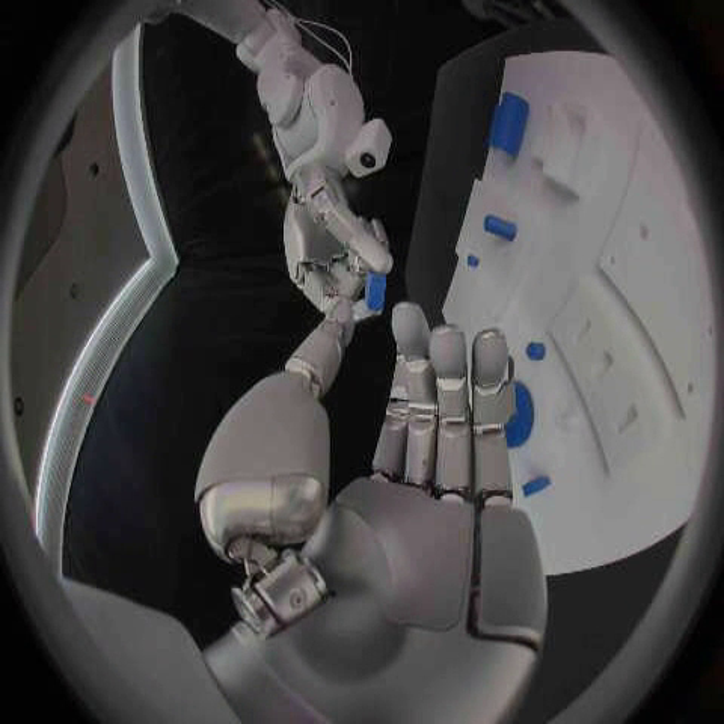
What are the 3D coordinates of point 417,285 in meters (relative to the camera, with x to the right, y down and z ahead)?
(0.168, -0.201, 0.637)

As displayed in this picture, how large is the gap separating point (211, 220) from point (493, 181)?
163.3 centimetres

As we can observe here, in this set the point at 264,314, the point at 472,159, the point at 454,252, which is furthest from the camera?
the point at 264,314

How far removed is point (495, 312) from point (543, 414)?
0.396ft

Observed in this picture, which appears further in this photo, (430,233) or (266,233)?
(266,233)

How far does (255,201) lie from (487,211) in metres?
1.290

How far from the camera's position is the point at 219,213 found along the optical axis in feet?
3.362

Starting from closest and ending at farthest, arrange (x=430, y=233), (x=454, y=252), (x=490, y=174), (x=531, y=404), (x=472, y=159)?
(x=531, y=404) → (x=490, y=174) → (x=472, y=159) → (x=454, y=252) → (x=430, y=233)

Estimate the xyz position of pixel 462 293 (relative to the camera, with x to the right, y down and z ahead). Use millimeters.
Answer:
(173, -100, 334)

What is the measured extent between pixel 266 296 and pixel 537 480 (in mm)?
1218

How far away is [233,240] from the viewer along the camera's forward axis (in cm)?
115.6

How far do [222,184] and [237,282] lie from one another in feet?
1.763

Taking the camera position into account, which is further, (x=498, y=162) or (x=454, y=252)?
(x=454, y=252)

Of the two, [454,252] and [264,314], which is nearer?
[454,252]

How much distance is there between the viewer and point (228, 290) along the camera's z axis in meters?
1.048

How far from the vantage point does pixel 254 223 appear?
108.1cm

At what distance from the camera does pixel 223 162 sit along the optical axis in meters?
0.781

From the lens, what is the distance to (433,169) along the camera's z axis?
0.440 m

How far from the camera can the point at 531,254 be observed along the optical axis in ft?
0.522

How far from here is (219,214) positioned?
1.034m

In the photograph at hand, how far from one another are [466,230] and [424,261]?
0.924ft

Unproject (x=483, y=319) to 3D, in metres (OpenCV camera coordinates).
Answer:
(0.174, -0.052, 0.269)

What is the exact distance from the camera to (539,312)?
16.0cm
